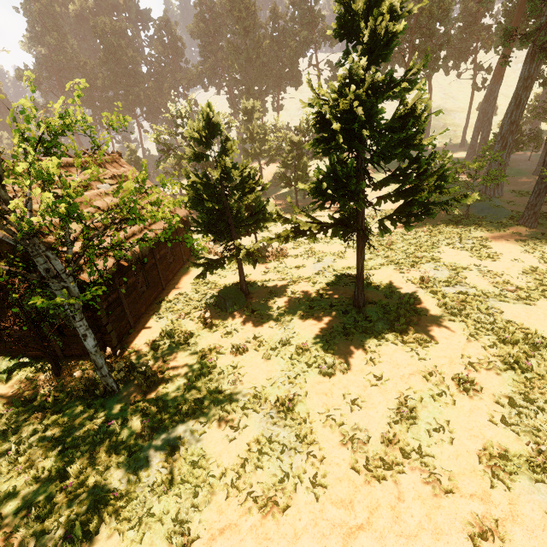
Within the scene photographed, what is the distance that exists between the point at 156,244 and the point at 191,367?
28.8 ft

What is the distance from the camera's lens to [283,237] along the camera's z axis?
1150 centimetres

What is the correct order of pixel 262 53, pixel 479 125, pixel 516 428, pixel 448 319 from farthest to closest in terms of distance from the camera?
1. pixel 262 53
2. pixel 479 125
3. pixel 448 319
4. pixel 516 428

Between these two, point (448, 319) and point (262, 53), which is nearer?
point (448, 319)

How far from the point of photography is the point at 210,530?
627cm

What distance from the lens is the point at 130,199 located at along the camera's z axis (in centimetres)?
620

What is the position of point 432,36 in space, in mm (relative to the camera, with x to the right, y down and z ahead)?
(18468, -27628, 31859)

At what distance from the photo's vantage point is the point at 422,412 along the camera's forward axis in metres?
8.07

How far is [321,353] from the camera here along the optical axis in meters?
10.7

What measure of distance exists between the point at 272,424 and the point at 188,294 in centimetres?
978

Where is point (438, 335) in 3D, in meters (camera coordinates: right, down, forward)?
(6.35, 2.39, 10.56)

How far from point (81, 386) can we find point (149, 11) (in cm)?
8888

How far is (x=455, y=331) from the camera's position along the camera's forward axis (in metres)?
10.6

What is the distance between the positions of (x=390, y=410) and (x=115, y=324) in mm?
11441

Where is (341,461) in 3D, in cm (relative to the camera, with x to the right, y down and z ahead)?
(181, 501, 730)

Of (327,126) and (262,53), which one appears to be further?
(262,53)

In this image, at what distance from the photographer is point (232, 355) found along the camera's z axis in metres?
11.2

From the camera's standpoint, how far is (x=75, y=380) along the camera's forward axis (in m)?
9.53

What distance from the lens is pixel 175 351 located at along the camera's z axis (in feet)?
38.8

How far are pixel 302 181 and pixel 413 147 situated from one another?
914 inches

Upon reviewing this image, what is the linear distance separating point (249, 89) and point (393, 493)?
201 feet

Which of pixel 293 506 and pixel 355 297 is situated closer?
pixel 293 506

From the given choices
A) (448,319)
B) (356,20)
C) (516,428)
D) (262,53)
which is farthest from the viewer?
(262,53)
